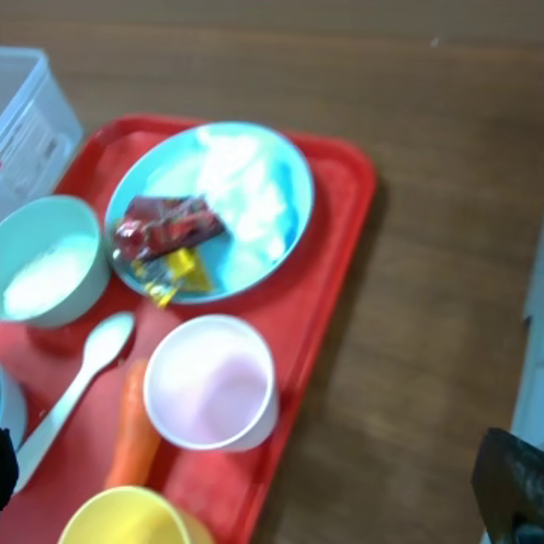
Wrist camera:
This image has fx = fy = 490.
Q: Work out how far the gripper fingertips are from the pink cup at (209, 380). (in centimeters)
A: 26
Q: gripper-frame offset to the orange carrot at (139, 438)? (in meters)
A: 0.07 to the left; 0.17 down; 0.18 forward
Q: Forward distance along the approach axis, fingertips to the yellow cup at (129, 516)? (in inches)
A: 5
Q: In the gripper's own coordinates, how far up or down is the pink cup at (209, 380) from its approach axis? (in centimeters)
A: 14 down
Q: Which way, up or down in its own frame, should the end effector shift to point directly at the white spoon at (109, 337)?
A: down
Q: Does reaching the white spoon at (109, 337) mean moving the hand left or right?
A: left
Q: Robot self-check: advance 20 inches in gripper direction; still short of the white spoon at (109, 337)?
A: Nope
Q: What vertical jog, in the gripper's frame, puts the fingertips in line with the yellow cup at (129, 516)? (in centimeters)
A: 17 down
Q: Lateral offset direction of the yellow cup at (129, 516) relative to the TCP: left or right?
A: left
